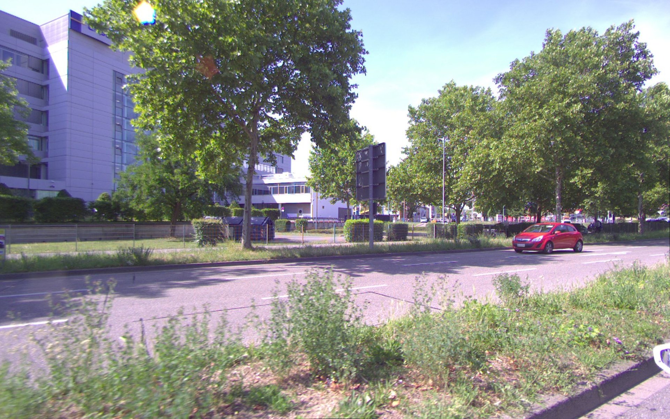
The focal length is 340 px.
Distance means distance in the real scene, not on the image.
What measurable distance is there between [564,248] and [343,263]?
13.6 meters

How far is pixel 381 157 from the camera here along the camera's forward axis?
55.2 feet

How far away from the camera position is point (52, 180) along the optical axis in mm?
46799

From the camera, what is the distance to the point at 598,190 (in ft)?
109

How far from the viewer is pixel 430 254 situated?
15196mm

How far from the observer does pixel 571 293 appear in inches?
204

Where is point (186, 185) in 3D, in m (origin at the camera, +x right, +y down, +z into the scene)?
(-11.13, -1.86, 25.27)

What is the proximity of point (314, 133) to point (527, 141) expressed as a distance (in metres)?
15.8

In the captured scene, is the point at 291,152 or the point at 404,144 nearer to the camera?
the point at 291,152

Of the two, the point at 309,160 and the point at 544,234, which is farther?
the point at 309,160

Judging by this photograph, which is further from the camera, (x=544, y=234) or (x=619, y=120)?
(x=619, y=120)

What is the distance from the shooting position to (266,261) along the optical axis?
41.3 feet

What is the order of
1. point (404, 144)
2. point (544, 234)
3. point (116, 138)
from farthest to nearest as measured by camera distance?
point (116, 138)
point (404, 144)
point (544, 234)

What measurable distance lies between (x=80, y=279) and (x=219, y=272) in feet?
10.7

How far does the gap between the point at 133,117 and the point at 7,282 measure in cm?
736

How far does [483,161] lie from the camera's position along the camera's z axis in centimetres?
2639

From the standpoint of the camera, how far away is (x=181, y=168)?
82.3 ft

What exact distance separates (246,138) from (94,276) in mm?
9108

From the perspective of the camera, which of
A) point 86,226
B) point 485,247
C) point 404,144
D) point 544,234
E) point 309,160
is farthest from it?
point 309,160

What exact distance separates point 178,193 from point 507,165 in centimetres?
2527

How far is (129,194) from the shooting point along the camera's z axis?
994 inches

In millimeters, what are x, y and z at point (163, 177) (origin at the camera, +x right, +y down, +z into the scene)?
(-12623, -2433, 24864)

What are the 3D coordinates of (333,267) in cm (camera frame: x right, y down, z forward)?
(-14, 163, 1052)
